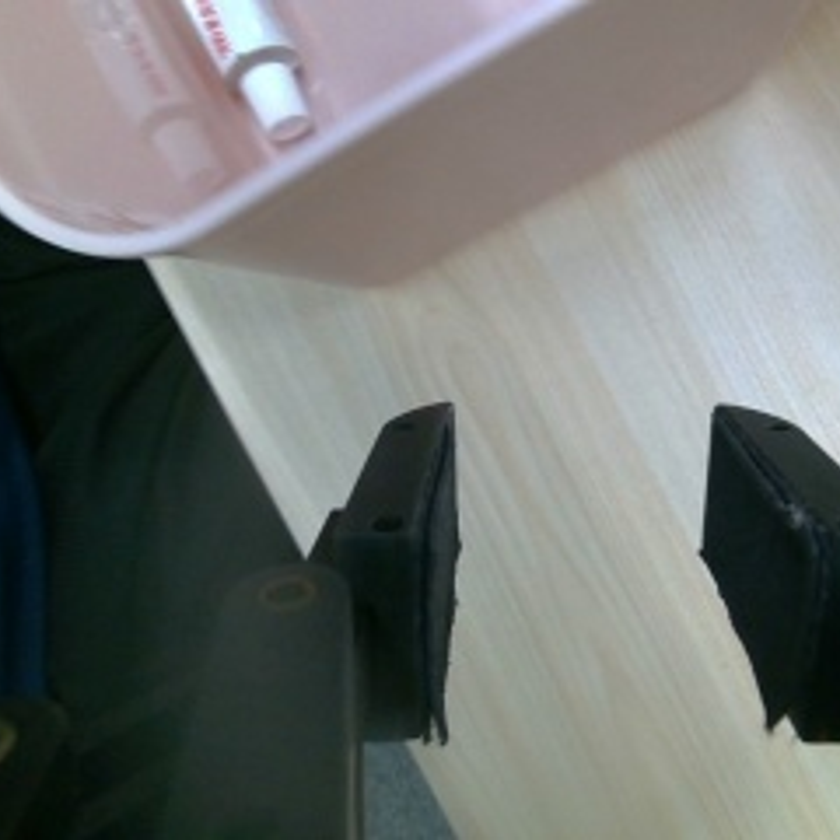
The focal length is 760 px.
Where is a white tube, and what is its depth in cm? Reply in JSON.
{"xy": [253, 61], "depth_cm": 20.7}
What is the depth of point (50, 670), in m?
0.310
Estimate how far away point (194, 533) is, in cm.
30.1
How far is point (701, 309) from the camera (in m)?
0.224
